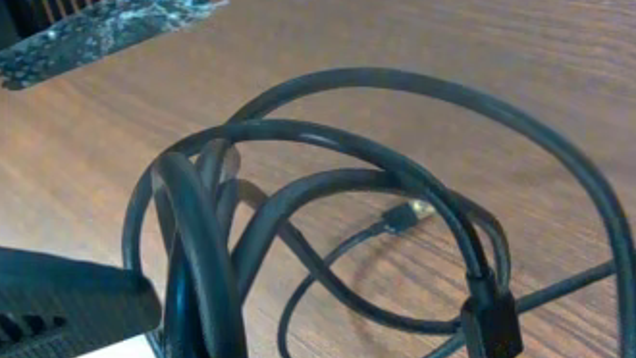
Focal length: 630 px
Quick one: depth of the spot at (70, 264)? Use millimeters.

96

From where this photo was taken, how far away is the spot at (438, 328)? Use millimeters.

378

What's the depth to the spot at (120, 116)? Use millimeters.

572

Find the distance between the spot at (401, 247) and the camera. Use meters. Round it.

0.41

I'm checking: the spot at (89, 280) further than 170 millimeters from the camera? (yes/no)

no

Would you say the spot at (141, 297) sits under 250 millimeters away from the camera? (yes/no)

yes

